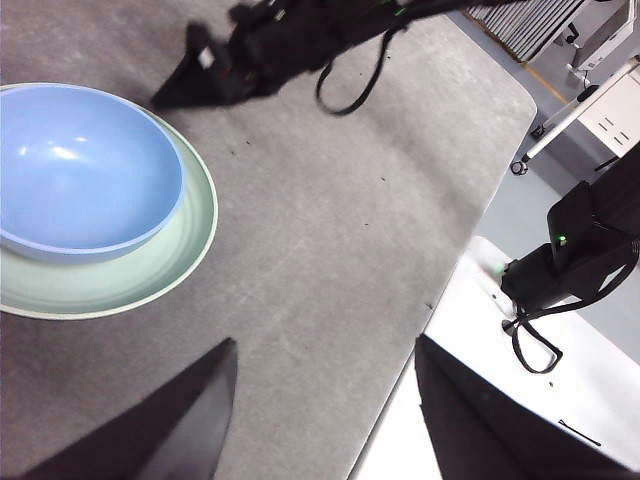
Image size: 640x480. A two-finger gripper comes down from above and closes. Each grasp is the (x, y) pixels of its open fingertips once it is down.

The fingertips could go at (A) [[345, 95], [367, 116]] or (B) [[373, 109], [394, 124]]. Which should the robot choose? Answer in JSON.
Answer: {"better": "A", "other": "misses"}

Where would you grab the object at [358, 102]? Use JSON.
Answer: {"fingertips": [[354, 86], [375, 100]]}

